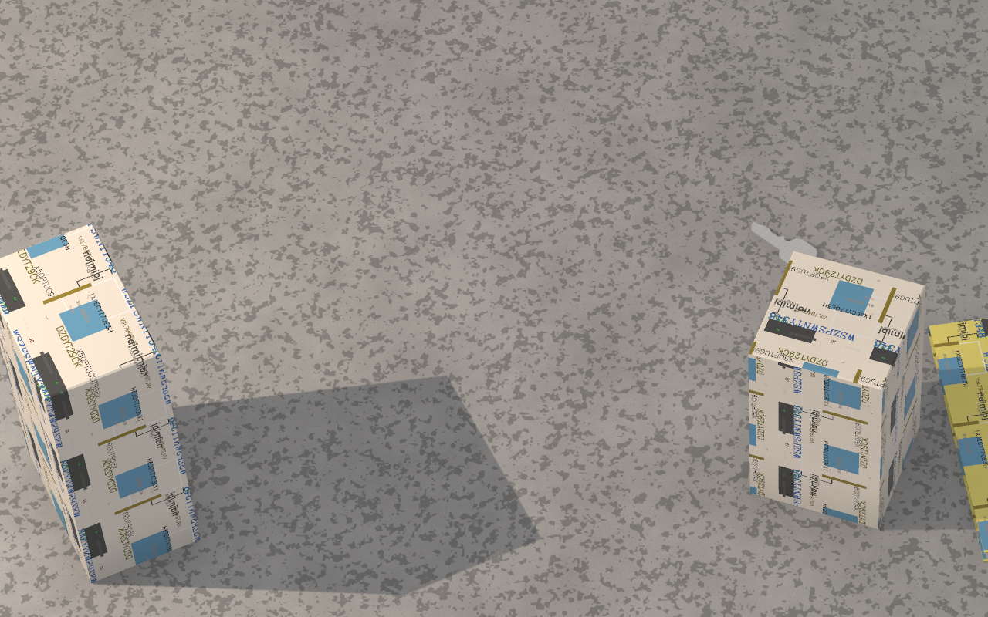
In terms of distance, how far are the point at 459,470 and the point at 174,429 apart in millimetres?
175

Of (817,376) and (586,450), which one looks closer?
(817,376)

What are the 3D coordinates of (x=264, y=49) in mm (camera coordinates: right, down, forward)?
(-135, -153, 2224)

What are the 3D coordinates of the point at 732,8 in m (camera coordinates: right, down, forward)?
(0.141, -0.177, 2.222)

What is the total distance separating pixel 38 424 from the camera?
194.1cm

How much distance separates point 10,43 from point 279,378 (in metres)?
0.309

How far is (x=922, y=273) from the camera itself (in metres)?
2.089

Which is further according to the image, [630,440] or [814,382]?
[630,440]

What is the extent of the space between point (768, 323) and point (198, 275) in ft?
1.204

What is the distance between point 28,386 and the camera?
1917 mm

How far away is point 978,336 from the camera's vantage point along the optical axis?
6.717ft

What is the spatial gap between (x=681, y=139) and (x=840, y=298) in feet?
0.858

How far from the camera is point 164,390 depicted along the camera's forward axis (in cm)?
190.1

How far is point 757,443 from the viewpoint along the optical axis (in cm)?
196.4

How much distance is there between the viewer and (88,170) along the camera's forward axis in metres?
2.173

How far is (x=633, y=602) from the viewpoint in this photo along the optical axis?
196.4 cm
